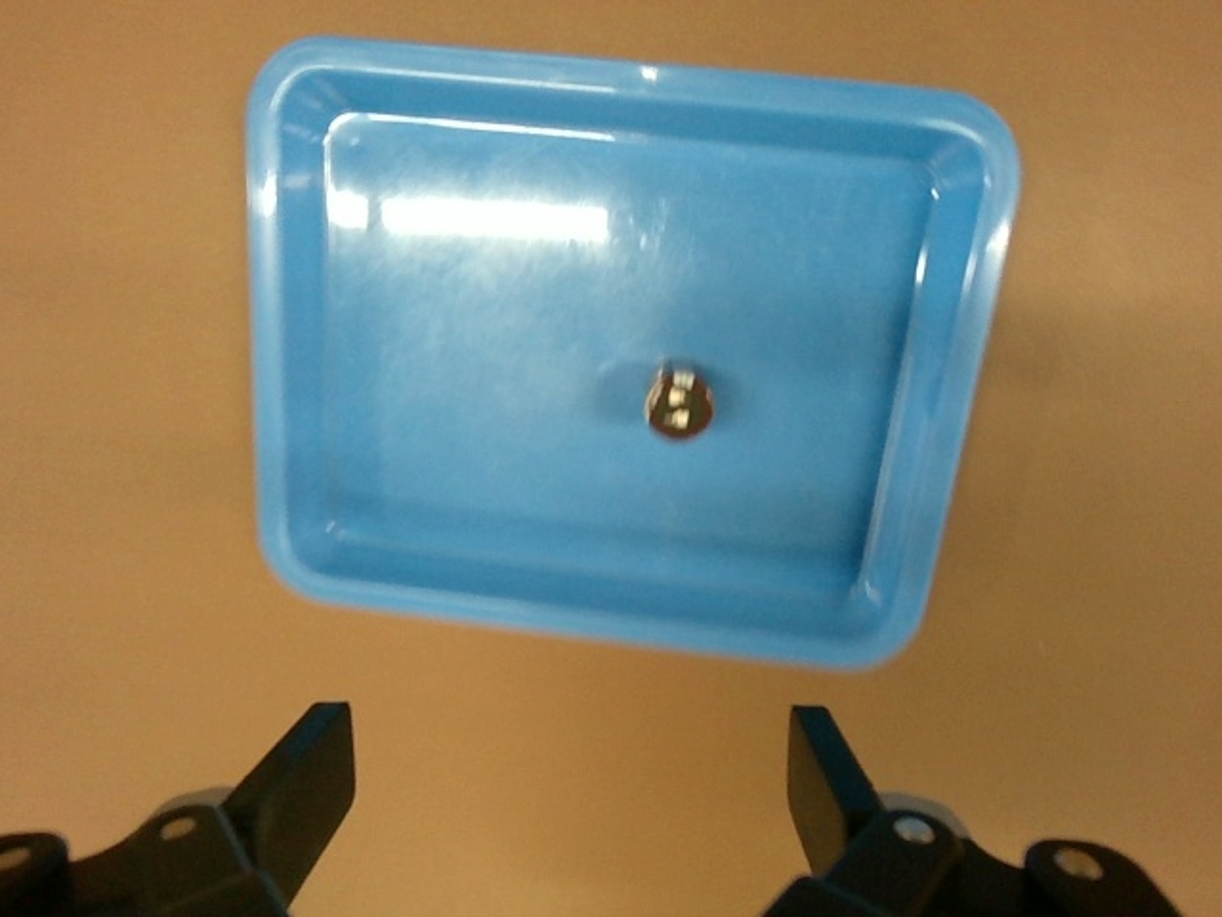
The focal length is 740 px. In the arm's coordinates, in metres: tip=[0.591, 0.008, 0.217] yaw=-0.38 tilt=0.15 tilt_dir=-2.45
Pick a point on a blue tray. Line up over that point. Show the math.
Blue tray: at (493, 237)
Spot straight below the gripper: (628, 492)
Error right in the picture: about -0.063 m
Error up in the picture: about 0.127 m
Picture right, in the arm's axes = (cos(yaw), sin(yaw)) = (cos(-0.38), sin(-0.38)) = (0.929, -0.371)
Picture up, in the arm's axes = (-sin(yaw), cos(yaw)) = (0.371, 0.929)
Move = error right * picture right + error up * picture up = -0.063 * (0.929, -0.371) + 0.127 * (0.371, 0.929) = (-0.011, 0.141) m
New position = tip + move = (0.591, 0.008) + (-0.011, 0.141) = (0.580, 0.149) m
Distance to move = sqrt((-0.011)^2 + 0.141^2) = 0.141 m
Lined up before the move (within 0.02 m)? 0.141 >= 0.02, so no
